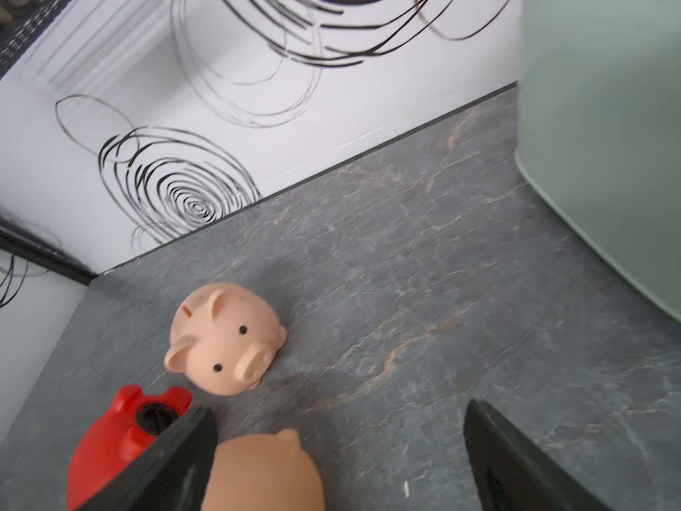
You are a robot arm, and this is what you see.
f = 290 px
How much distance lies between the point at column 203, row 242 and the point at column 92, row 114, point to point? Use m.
about 0.248 m
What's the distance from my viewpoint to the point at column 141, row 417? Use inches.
about 10.7 in
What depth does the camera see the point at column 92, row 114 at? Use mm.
about 454 mm
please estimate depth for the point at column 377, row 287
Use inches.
about 12.3 in
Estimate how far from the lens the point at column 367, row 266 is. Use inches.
about 13.1 in
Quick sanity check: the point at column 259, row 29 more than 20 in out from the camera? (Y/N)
N
